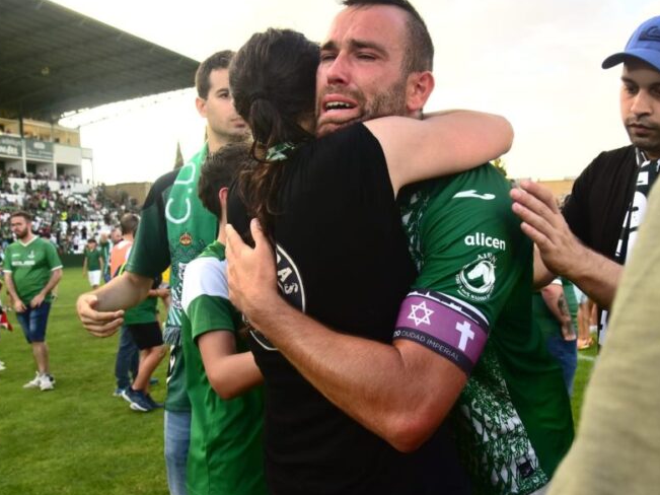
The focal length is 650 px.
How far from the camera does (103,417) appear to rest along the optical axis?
753 centimetres

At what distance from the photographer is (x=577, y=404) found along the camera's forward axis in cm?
665

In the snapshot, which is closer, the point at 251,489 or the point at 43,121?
the point at 251,489

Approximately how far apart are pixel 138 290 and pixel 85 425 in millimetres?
4497

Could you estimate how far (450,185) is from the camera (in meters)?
1.64

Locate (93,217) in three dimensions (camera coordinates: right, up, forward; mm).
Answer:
(-17785, 2258, 49733)

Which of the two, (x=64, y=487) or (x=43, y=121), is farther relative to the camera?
(x=43, y=121)

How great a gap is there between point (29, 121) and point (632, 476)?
62098 millimetres

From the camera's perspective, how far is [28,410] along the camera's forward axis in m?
7.99

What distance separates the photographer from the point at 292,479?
5.56 ft

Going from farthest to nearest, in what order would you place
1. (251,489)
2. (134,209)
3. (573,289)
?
(134,209) → (573,289) → (251,489)

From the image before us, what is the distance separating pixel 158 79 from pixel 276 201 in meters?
48.7

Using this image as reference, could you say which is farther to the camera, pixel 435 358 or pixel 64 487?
pixel 64 487

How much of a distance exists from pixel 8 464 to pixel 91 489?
4.10 feet

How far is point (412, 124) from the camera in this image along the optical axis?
162cm

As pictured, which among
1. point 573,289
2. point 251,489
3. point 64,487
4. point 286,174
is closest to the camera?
point 286,174

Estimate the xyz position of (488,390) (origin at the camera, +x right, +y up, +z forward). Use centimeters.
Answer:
(42, -37, 171)

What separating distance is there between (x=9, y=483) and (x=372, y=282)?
17.7 feet

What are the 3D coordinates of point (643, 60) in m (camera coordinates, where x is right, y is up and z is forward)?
(1.20, 0.72, 2.48)

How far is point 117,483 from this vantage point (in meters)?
5.53

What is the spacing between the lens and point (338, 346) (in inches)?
56.6

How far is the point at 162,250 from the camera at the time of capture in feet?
11.7

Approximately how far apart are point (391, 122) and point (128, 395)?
7042mm
